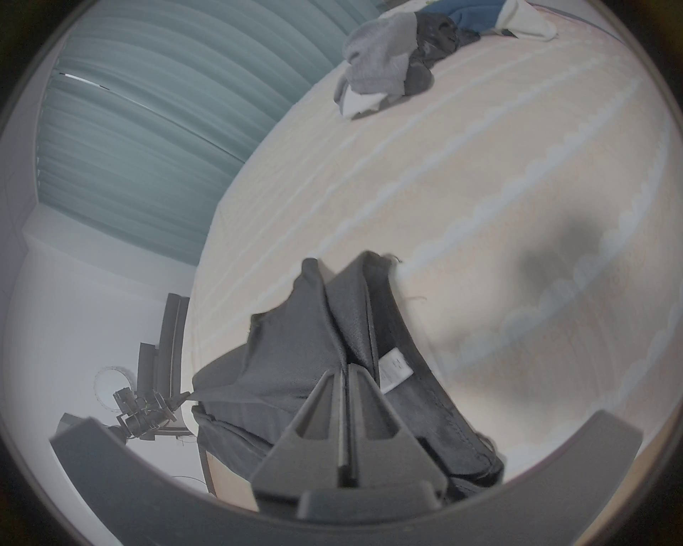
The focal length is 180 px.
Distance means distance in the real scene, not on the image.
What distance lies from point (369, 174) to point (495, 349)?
0.207m

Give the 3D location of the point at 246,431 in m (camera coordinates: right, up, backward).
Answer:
(-0.136, -0.227, -0.195)

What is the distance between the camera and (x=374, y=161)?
202 mm

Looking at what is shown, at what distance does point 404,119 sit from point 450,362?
0.275 meters

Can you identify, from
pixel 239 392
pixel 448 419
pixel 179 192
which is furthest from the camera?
pixel 179 192

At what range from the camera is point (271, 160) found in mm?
557

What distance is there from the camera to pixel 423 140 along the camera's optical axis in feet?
0.535

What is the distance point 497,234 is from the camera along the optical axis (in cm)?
10.2

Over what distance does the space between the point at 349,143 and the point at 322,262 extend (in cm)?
20.2

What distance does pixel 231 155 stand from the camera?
1.211 metres

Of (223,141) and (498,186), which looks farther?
(223,141)

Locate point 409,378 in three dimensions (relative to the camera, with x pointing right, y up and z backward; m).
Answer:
(0.045, -0.069, -0.107)

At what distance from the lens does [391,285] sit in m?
0.143

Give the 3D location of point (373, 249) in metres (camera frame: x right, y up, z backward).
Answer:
(0.029, 0.022, -0.166)

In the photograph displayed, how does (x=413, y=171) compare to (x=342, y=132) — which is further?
(x=342, y=132)

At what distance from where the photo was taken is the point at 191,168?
1.194m

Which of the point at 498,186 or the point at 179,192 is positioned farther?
the point at 179,192

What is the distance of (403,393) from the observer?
105 mm

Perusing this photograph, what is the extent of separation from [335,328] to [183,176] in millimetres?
2027

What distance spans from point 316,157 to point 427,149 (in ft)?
0.734

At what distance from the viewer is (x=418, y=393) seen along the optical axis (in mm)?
102

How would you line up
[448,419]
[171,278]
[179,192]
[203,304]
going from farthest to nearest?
[171,278], [179,192], [203,304], [448,419]

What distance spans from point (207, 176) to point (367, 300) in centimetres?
190.8
